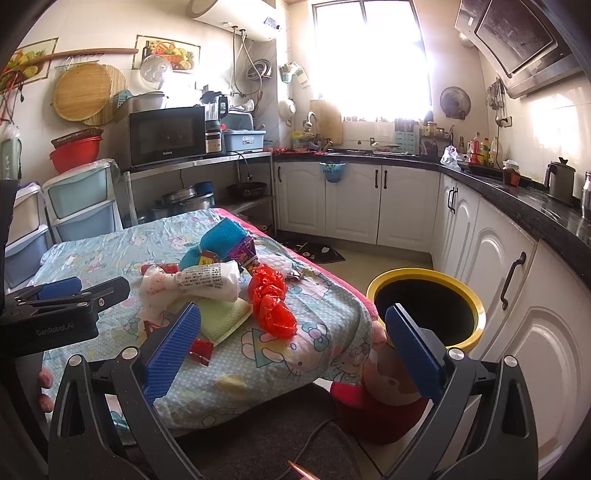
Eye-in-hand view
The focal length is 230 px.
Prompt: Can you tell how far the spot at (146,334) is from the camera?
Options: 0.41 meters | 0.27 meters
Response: 0.27 meters

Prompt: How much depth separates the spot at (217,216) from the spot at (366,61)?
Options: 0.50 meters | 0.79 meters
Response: 0.79 meters

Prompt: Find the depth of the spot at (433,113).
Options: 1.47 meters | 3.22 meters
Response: 1.47 meters

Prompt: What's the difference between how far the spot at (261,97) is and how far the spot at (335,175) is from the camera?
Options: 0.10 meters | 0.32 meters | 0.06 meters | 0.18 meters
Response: 0.32 meters

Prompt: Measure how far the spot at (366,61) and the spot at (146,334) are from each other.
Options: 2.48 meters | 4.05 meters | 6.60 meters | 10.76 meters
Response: 2.48 meters

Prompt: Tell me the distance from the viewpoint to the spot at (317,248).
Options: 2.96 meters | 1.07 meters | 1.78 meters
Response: 1.78 meters

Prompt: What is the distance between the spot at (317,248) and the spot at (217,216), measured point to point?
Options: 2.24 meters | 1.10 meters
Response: 1.10 meters

